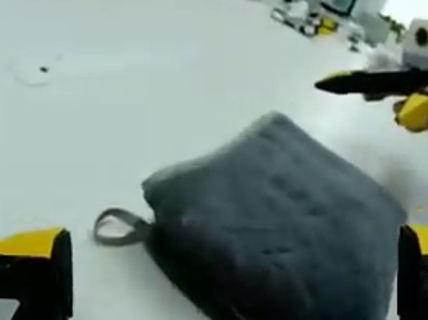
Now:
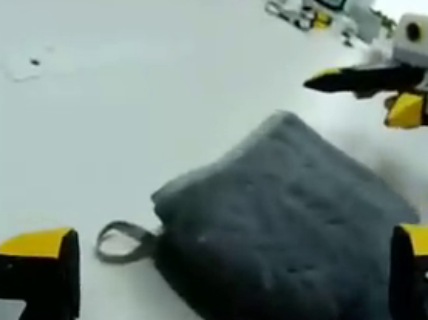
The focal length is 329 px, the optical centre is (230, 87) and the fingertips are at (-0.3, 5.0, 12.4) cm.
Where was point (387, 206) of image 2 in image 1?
[368, 199]
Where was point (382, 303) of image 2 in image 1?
[358, 289]
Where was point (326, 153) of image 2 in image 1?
[312, 150]
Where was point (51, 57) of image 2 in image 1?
[57, 65]
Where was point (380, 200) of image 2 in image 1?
[362, 193]
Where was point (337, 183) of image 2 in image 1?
[321, 177]
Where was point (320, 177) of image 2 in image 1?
[304, 171]
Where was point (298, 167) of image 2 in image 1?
[283, 162]
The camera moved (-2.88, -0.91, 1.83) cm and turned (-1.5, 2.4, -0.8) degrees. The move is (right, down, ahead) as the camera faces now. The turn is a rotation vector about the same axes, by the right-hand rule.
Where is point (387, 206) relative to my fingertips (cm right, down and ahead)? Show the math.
In image 1: (368, 199)
Lens distortion: too large to triangulate
Depth ≈ 22.5 cm
Right of the camera ≈ 12.3 cm
Down from the camera ≈ 9.4 cm
From the fingertips = (right, down, depth) - fingertips = (12.3, 9.4, 22.5) - (-0.3, 5.0, 12.4) = (12.6, 4.4, 10.1) cm
If I closed now, would that point be between the fingertips? no
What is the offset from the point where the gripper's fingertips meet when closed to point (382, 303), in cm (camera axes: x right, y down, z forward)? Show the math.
In image 1: (358, 289)
Lens distortion: too large to triangulate
Depth ≈ 13.3 cm
Right of the camera ≈ 8.1 cm
Down from the camera ≈ 11.5 cm
From the fingertips = (right, down, depth) - fingertips = (8.1, 11.5, 13.3) - (-0.3, 5.0, 12.4) = (8.4, 6.5, 0.9) cm
If I closed now, would that point be between the fingertips? no
